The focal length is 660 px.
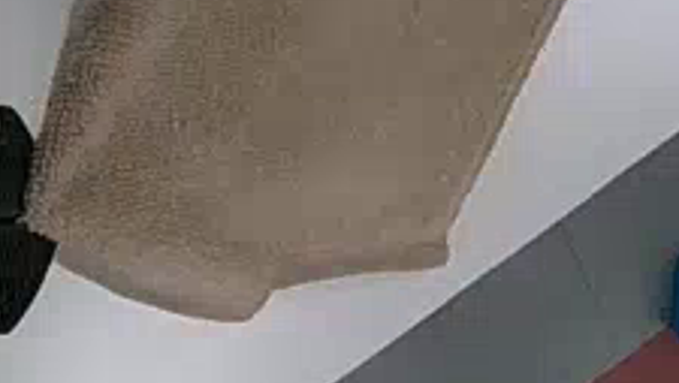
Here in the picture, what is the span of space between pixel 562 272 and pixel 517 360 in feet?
0.931

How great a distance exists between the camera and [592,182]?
1.519ft

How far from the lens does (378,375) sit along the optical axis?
1675 mm

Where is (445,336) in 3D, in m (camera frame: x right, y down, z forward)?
(0.265, 0.372, 1.700)

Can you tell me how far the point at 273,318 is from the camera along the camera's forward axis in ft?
1.349

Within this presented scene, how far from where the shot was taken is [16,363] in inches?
14.01

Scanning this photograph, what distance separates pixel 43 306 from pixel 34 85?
4.94 inches

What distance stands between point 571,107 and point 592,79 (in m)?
0.020

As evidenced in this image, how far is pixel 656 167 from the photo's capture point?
5.586 feet

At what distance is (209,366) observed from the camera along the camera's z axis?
1.341 ft

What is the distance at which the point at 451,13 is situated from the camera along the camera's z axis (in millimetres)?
340

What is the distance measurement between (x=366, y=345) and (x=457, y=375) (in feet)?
4.648

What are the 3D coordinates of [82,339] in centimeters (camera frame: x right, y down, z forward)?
(-15.0, 8.6, 36.6)

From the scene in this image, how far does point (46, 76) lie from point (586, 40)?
30.8 centimetres

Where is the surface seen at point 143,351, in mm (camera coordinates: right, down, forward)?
(-119, 97, 385)

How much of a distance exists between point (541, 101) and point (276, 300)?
0.205 metres

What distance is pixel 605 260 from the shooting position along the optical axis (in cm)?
179.2

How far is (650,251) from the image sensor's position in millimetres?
1838
